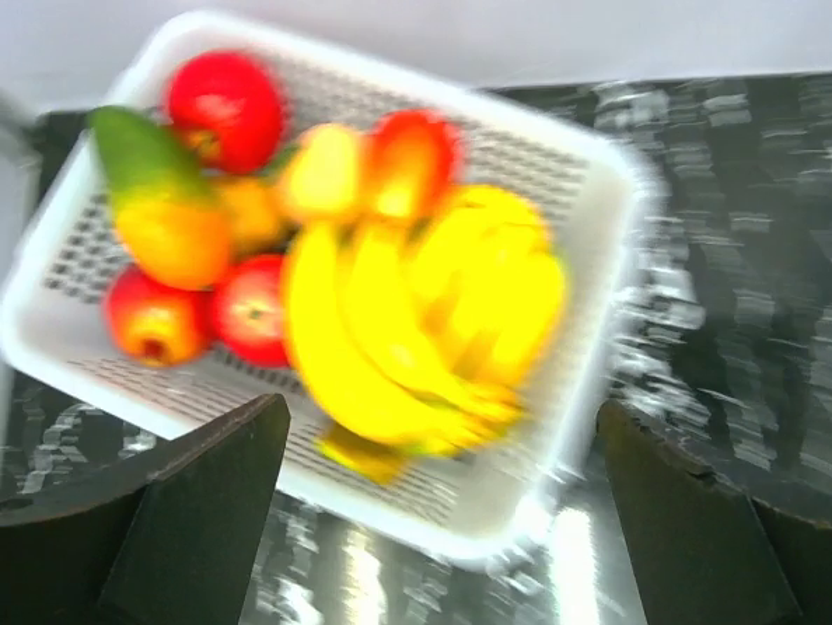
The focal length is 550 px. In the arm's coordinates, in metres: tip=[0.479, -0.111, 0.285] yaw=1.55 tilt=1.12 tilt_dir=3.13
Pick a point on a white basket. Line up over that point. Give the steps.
White basket: at (465, 510)
Where the gripper would land: (448, 450)
Gap right in the image ≈ 0.012 m
Gap up in the image ≈ -0.036 m
Image right, in the arm's axes = (cos(yaw), sin(yaw)) = (cos(1.55), sin(1.55)) = (0.021, 1.000)
Image up, in the arm's axes = (-sin(yaw), cos(yaw)) = (-1.000, 0.021)
Move = gap right × image right + gap up × image up = 0.012 × (0.021, 1.000) + (-0.036) × (-1.000, 0.021) = (0.036, 0.011) m
Goal = tip + move = (0.479, -0.111) + (0.036, 0.011) = (0.515, -0.100) m
Distance to move = √(0.036² + 0.011²) = 0.038 m
Lined up before moving (within 0.02 m)? 0.038 ≥ 0.02, so no
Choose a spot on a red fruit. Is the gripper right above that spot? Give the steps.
Red fruit: at (222, 104)
Where the gripper would land: (448, 450)
Gap right in the image ≈ -0.148 m
Gap up in the image ≈ 0.214 m
Image right, in the arm's axes = (cos(yaw), sin(yaw)) = (cos(1.55), sin(1.55)) = (0.021, 1.000)
Image up, in the arm's axes = (-sin(yaw), cos(yaw)) = (-1.000, 0.021)
Move = gap right × image right + gap up × image up = -0.148 × (0.021, 1.000) + 0.214 × (-1.000, 0.021) = (-0.217, -0.144) m
Goal = tip + move = (0.479, -0.111) + (-0.217, -0.144) = (0.262, -0.255) m
Distance to move = √((-0.217)² + (-0.144)²) = 0.260 m
Lined up (within 0.02 m)? 0.260 ≥ 0.02, so no
